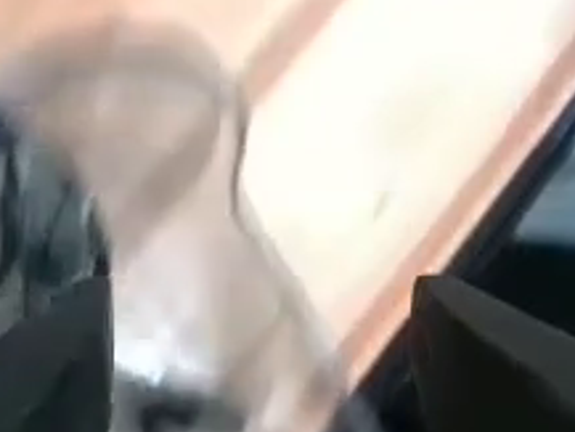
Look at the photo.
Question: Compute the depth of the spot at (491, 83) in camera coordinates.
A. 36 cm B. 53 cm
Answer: A

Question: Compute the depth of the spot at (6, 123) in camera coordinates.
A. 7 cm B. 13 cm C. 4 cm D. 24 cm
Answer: D

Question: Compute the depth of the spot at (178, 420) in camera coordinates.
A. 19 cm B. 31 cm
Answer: B

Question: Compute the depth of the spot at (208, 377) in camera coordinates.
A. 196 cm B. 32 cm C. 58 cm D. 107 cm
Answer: B

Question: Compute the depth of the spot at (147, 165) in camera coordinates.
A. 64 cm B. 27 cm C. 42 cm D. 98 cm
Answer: B

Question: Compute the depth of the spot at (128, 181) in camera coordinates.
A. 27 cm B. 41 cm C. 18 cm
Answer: A

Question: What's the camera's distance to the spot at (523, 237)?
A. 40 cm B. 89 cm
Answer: A

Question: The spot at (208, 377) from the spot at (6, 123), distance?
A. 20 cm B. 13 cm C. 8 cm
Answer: B

